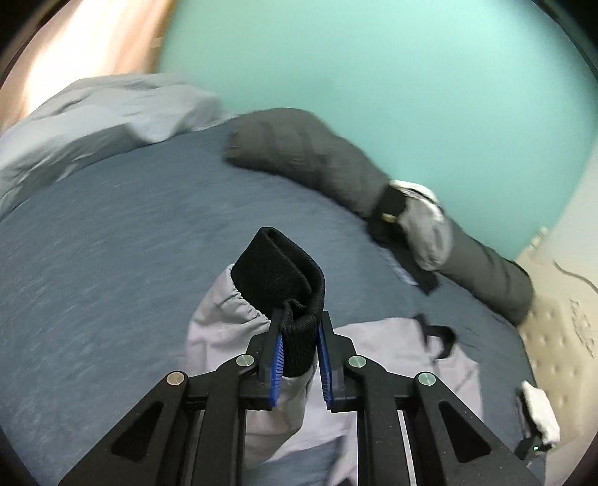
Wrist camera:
Prompt: Please tell me the depth of the blue-covered bed located at <112, 243> as seen from the camera. Use centimeters. Round it. Say it as you would aloud.
Response: Thirty-one centimetres.

Prompt: Tell me the distance from the camera to the point at <273, 363>. Use centimeters. Round it. Say it as you would aloud.
Response: Seven centimetres.

Prompt: How far into the scene is the point at <289, 108>, counting from the camera, in centimeters? Round it. Say it as you would aloud.
Response: Seventy-five centimetres.

Prompt: Which is closer to the camera if you compare the point at <375, 236> and the point at <375, 281>?
Response: The point at <375, 281>.

Prompt: The point at <241, 143> further away than the point at <341, 119>?
Response: No.

Prompt: What is the distance between the camera and the point at <189, 312>, in centimeters? Round it. Say it as you would aloud.
Response: Thirty-one centimetres.

